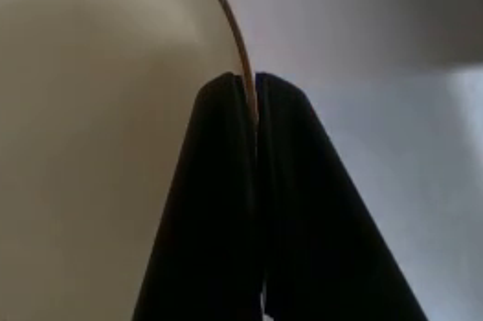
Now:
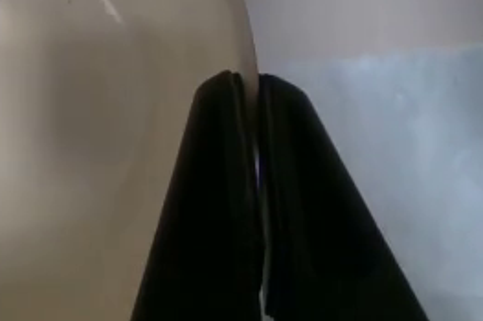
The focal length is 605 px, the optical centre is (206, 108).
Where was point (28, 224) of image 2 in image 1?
out of view
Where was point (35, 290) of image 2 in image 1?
out of view
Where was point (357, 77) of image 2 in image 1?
hidden
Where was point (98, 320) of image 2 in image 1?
out of view
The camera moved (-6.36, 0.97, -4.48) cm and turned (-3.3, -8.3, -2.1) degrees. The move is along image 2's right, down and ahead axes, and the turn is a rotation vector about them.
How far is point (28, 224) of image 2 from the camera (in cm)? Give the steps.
Match in image 1: out of view, so can't triangulate
Depth ≈ 16.7 cm
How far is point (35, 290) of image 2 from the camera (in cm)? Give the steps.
Match in image 1: out of view, so can't triangulate
Depth ≈ 15.8 cm
